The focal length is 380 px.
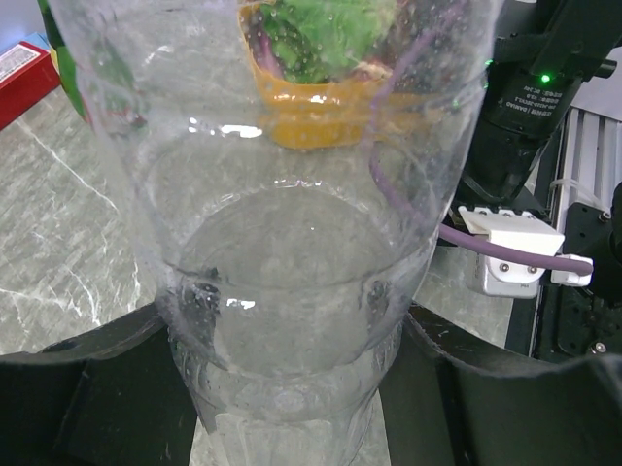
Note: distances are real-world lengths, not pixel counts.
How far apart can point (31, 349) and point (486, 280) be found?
39.2 cm

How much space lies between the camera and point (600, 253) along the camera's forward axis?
374 mm

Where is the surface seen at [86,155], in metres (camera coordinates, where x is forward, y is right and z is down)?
(0.465, -0.276, -0.098)

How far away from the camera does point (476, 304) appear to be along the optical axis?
39.4cm

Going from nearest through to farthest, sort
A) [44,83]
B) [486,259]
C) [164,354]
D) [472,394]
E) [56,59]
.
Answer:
[472,394]
[164,354]
[486,259]
[56,59]
[44,83]

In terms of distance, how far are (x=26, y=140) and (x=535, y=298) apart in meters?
0.632

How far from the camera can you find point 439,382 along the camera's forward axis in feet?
0.234

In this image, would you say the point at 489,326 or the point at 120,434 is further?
the point at 489,326

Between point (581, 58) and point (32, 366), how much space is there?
274 mm

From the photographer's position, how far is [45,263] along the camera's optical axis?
38.9cm

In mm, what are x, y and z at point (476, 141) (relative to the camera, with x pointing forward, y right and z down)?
(289, 128, -72)

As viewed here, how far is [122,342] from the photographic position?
8.3cm

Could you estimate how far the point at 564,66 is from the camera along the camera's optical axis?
218 millimetres

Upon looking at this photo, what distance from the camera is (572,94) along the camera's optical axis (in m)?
0.245

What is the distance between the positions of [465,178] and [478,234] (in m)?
0.059

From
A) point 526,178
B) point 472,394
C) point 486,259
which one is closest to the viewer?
point 472,394

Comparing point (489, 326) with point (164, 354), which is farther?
point (489, 326)

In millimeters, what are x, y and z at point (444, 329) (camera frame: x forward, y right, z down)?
(92, 33, 23)

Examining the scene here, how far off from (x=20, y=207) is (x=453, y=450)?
50.3cm

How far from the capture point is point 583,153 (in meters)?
0.517

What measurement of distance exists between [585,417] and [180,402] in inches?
3.92

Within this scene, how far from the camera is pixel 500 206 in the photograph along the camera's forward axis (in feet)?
0.979
